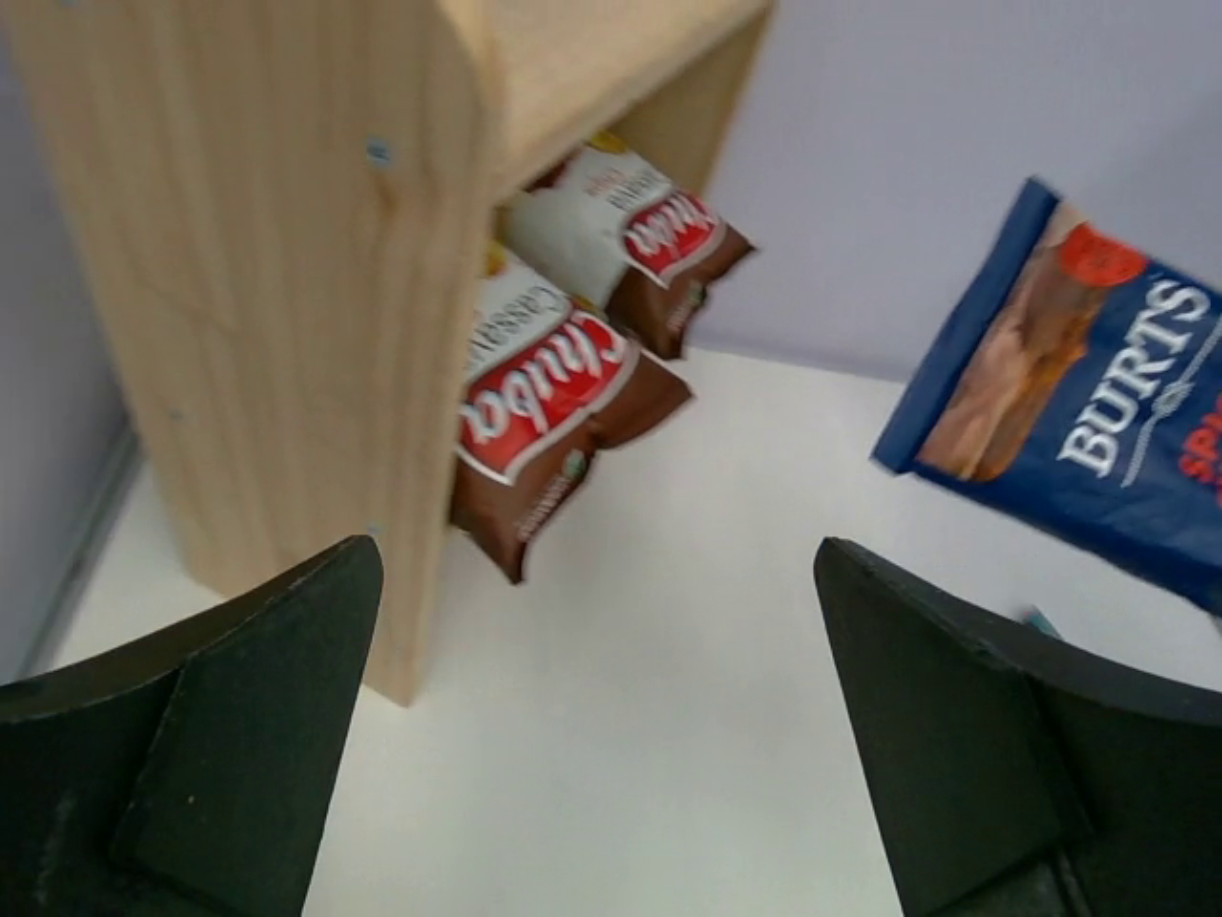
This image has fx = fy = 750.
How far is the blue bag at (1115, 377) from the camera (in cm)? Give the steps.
Real size ≈ 11.0 cm
Endpoints: (1048, 529), (1166, 264)
Size in the image = √((1166 − 1048)² + (529 − 264)²) = 290 px
Distance from the camera = focal length × real size ÷ size in the image = 750 × 11.0 ÷ 290 = 28.4 cm
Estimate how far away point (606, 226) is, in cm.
50.1
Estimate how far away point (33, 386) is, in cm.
51.7
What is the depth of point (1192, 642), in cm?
79.6
